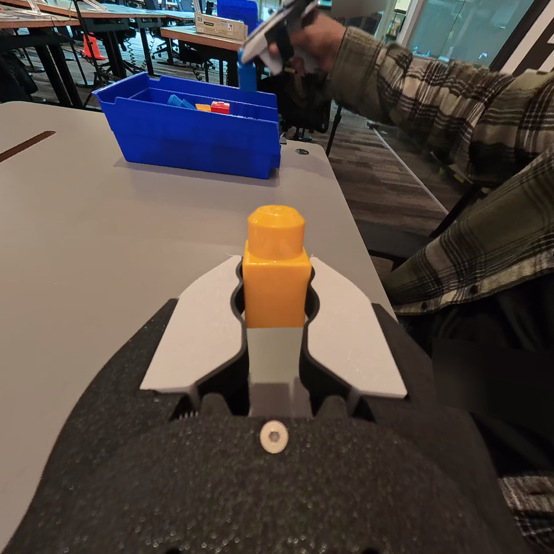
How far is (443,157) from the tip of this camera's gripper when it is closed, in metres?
0.459

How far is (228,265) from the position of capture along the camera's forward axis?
0.114 meters

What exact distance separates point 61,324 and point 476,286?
449 mm

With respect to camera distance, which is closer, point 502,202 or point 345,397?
point 345,397

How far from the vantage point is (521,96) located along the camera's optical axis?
0.312 metres

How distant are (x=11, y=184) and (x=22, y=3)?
10.014 feet

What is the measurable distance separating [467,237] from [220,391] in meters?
0.368

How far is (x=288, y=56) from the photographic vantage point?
0.406 meters

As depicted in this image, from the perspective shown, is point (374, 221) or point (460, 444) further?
point (374, 221)

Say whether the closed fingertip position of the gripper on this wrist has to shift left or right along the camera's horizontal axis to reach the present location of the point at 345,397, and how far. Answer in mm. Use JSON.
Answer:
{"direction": "right", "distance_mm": 20}

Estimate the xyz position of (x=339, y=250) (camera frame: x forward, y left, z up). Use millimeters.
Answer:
(339, -92, 38)

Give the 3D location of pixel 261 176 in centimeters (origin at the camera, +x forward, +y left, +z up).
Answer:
(45.1, 3.0, 19.5)

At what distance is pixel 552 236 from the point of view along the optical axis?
229 millimetres

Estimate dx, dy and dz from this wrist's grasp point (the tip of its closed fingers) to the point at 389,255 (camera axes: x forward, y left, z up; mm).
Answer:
(293, -213, 31)

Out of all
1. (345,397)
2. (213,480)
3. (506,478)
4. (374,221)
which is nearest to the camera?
(213,480)

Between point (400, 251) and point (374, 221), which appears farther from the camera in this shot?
point (374, 221)

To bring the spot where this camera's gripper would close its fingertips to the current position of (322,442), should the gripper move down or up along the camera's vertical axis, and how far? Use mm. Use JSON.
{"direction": "down", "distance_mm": 45}

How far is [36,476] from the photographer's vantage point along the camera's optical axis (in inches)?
5.71

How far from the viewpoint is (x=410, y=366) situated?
69 mm

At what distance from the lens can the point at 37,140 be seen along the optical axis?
0.435m

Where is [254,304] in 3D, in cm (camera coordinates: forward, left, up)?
(11.3, 1.1, -1.3)

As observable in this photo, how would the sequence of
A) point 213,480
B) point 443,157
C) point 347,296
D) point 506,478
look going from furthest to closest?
point 443,157, point 506,478, point 347,296, point 213,480

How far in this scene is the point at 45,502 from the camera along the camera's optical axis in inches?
1.69

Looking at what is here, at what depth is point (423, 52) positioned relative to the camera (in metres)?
3.173

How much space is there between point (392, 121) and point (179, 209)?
1.337 feet

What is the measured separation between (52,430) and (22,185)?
1.209 ft

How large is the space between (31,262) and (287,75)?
198.5cm
